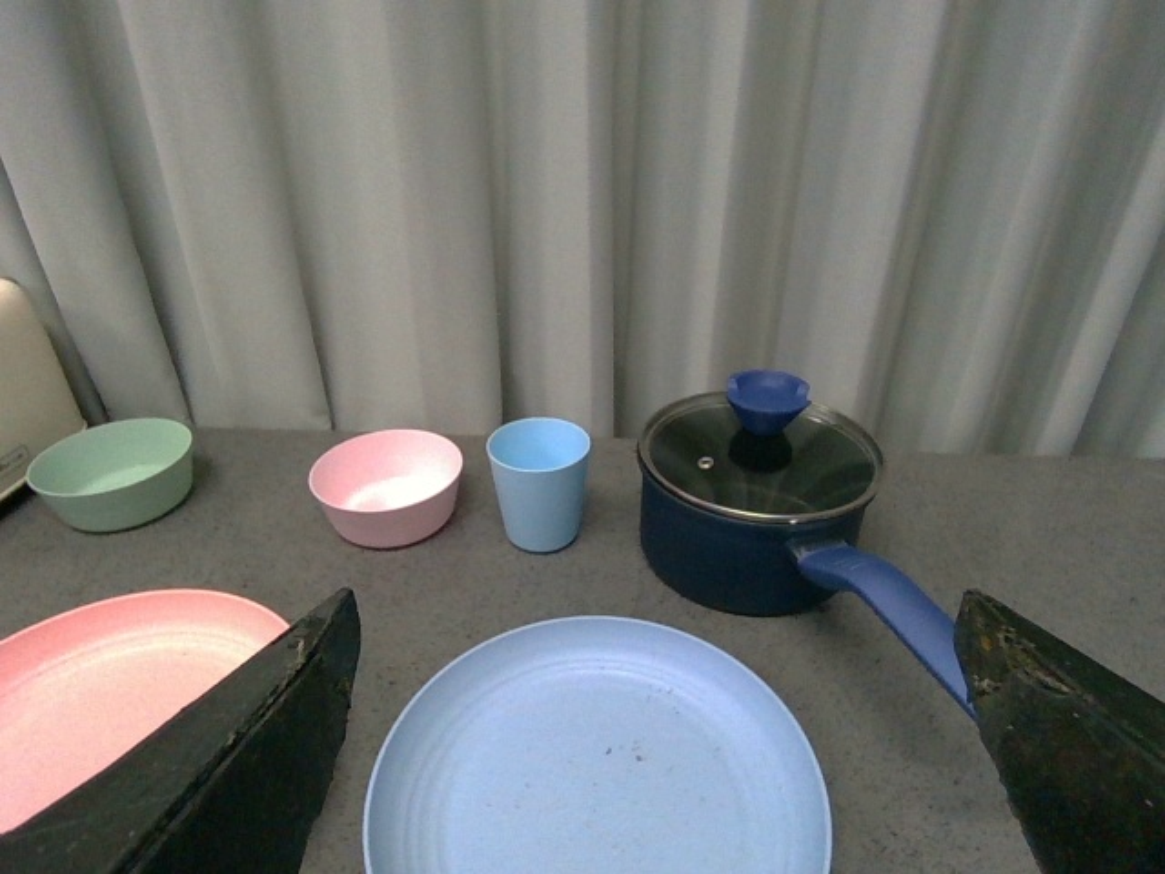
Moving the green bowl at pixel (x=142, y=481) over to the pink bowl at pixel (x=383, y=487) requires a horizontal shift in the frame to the right.
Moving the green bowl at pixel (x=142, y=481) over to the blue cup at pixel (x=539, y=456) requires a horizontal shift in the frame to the right.
